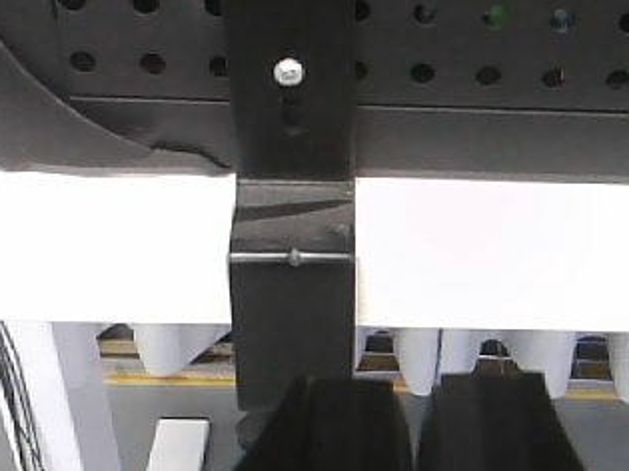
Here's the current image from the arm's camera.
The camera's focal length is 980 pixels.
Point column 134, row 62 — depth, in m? Around 0.25 meters.
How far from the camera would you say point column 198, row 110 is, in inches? I'd estimate 10 inches.
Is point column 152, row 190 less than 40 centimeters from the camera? Yes
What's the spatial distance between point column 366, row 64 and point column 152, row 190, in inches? I'd say 3 inches.
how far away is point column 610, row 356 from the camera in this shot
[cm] Somewhere near 128 centimeters.
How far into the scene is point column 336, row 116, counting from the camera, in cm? The camera is 25 centimeters from point column 336, row 116.
